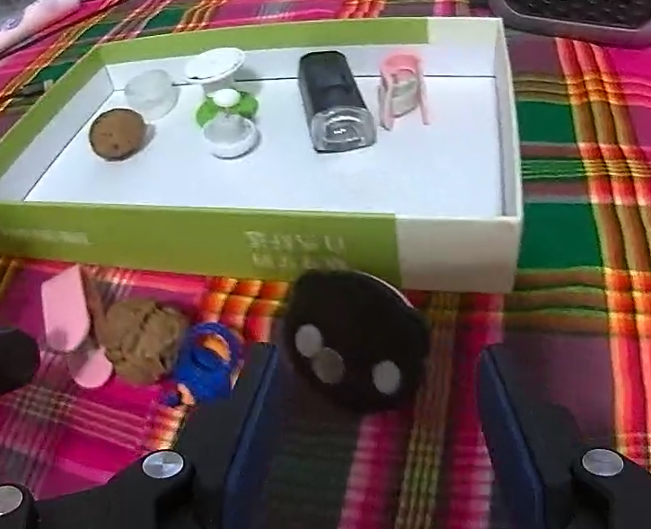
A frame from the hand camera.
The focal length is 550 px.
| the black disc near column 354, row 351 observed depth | 0.154 m |
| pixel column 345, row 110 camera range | 0.232 m |
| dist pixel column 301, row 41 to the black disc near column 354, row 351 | 0.188 m |
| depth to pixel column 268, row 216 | 0.171 m |
